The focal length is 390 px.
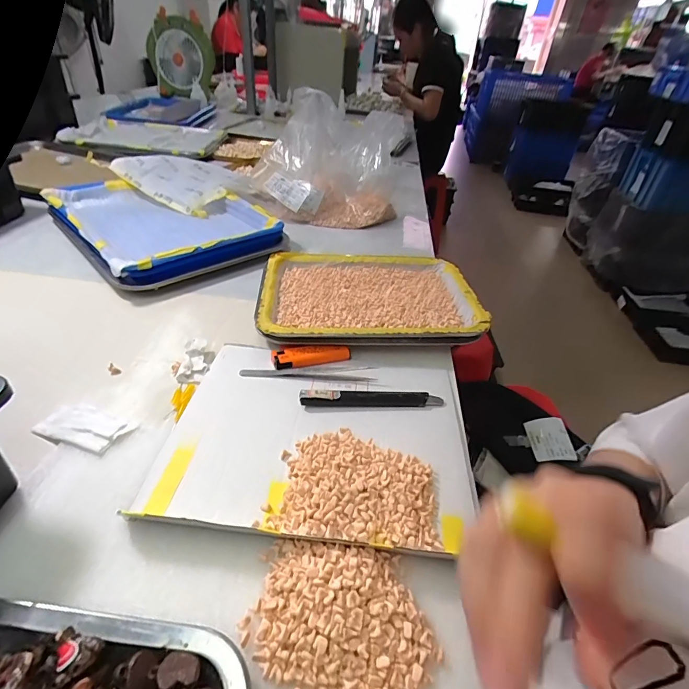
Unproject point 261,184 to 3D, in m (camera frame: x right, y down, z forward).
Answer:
(-0.147, -0.282, 0.692)

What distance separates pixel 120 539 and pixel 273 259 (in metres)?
0.367

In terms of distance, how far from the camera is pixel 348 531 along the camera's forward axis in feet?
0.845

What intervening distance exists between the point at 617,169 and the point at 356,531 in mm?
2756

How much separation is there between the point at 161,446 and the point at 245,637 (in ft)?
0.518

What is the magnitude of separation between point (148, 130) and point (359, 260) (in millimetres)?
857

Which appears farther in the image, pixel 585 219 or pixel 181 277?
pixel 585 219

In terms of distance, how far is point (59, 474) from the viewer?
291 mm

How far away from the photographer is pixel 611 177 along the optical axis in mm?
2279

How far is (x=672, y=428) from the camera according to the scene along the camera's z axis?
0.894ft

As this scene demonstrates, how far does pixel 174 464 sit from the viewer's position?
0.298 metres

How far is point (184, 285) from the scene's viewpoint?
0.507 m

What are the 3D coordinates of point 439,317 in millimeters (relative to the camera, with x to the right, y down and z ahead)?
(111, -31, 457)

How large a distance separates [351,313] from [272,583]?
289 mm

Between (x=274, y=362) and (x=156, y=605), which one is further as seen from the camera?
(x=274, y=362)

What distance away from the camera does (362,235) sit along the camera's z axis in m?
0.708

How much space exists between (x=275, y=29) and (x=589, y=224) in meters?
2.047

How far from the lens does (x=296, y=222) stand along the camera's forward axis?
708mm

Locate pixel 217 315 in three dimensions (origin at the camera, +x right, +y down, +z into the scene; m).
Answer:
(-0.156, -0.036, 0.482)

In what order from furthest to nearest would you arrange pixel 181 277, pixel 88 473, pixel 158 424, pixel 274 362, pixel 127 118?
1. pixel 127 118
2. pixel 181 277
3. pixel 274 362
4. pixel 158 424
5. pixel 88 473

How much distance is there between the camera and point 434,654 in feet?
0.718

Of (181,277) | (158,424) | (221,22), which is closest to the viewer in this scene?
(158,424)
